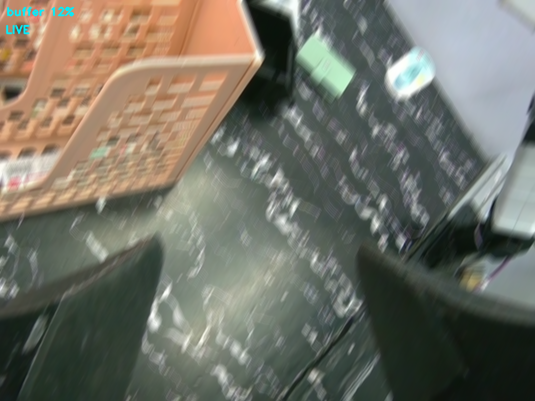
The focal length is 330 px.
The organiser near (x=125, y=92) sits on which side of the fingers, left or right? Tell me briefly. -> My answer: left.
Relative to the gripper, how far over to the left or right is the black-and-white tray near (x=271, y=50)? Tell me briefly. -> Estimate: 0.015 m right.
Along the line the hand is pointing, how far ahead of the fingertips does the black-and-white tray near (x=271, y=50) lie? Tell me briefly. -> 0.433 m in the pointing direction.
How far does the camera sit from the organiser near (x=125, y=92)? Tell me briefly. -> Somewhere near 0.186 m.
